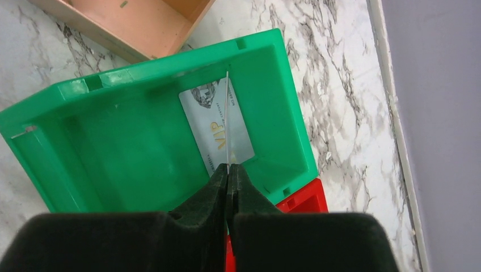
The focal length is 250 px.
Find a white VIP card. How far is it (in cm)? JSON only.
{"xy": [202, 99], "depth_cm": 22.7}
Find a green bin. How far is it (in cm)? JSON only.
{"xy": [97, 135], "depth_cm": 18.9}
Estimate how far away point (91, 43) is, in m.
0.186
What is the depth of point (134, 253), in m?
0.030
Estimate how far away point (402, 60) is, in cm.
37.5
